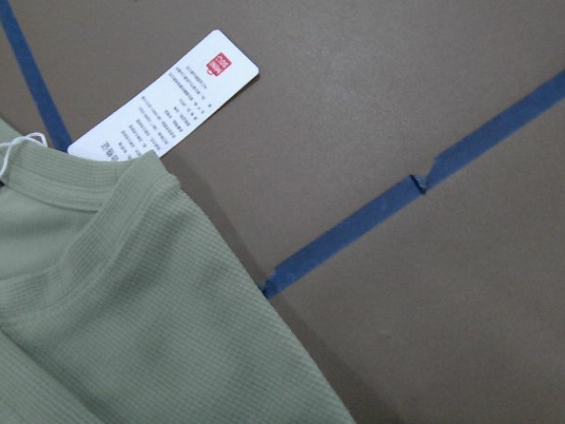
For pixel (562, 148) versus pixel (82, 52), the deeper object is pixel (82, 52).
Pixel (282, 382) lies at roughly 6.4 inches from the camera.
Checking pixel (303, 186) against pixel (539, 209), the farther from the camera turns out to be pixel (303, 186).
The distance from pixel (282, 382) to pixel (15, 171) is 7.1 inches.
